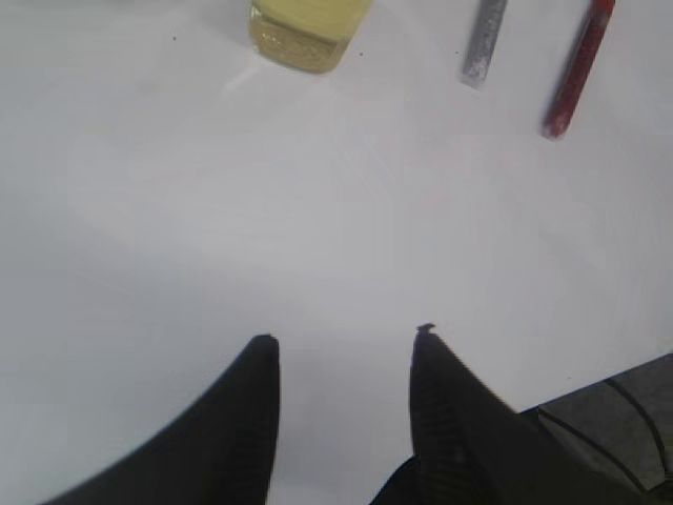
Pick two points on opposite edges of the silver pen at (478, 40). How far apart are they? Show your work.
True size ≈ 1.7 cm
Endpoints: (470, 38), (494, 45)
Apparent size = √((494 − 470)² + (45 − 38)²) = 25 px
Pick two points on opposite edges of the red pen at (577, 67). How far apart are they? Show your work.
True size ≈ 1.7 cm
Endpoints: (566, 63), (589, 72)
Apparent size = √((589 − 566)² + (72 − 63)²) = 25 px
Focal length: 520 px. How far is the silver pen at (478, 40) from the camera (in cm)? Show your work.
Depth = focal length × true size ÷ apparent size = 520 × 1.7 ÷ 25 = 35.4 cm
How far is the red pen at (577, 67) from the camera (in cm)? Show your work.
Depth = focal length × true size ÷ apparent size = 520 × 1.7 ÷ 25 = 35.4 cm
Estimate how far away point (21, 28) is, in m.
0.294
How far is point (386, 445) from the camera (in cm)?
32.2
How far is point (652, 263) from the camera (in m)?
0.372
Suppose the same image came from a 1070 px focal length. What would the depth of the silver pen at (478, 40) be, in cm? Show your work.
Depth = focal length × true size ÷ apparent size = 1070 × 1.7 ÷ 25 = 72.8 cm
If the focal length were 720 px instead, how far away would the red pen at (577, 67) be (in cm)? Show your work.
Depth = focal length × true size ÷ apparent size = 720 × 1.7 ÷ 25 = 49.0 cm
